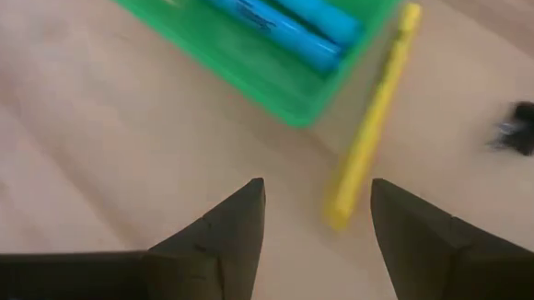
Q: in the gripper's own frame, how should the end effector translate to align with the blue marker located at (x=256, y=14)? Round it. left by 3 cm; up by 6 cm
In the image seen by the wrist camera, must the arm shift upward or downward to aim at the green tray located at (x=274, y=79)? up
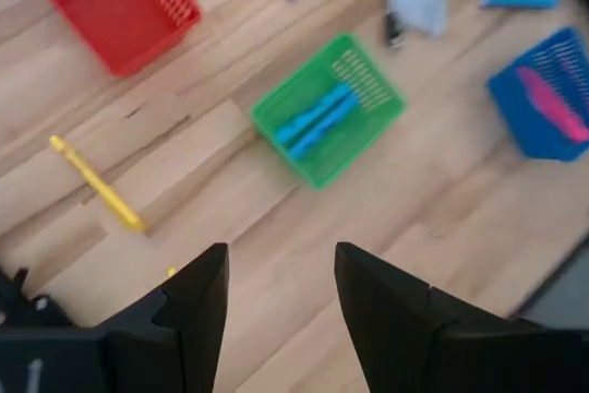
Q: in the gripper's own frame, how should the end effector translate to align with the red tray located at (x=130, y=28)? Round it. left by 15 cm; up by 10 cm
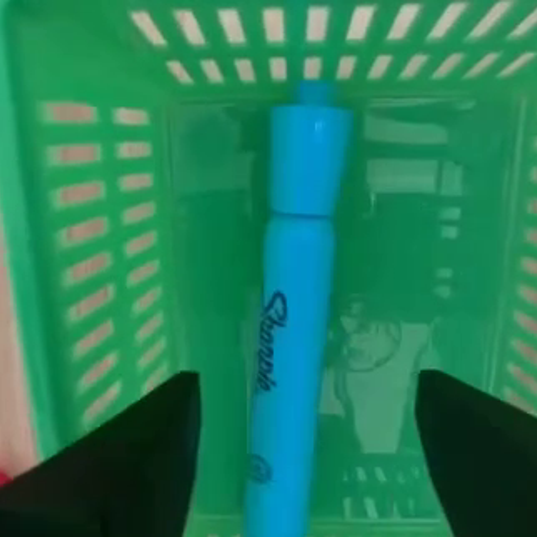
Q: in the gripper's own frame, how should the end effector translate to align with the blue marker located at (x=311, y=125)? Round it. left by 0 cm; up by 5 cm
